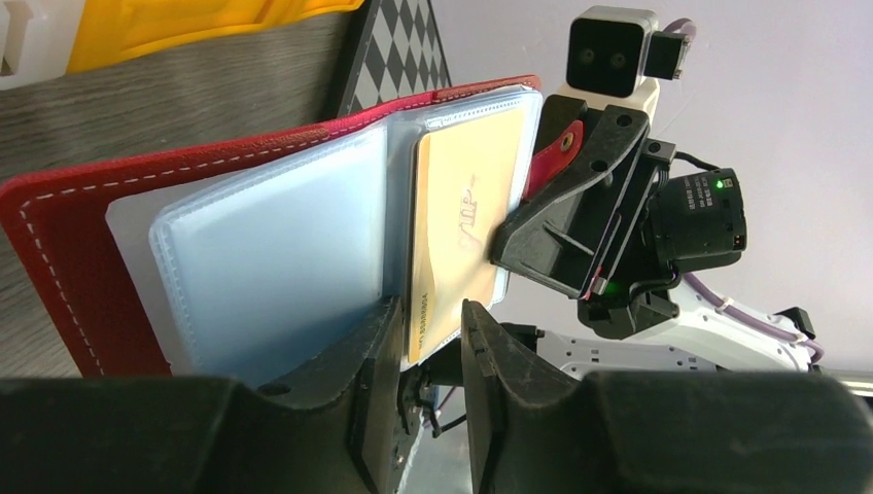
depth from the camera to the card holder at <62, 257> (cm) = 7.7
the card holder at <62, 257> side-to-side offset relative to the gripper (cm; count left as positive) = +6.2
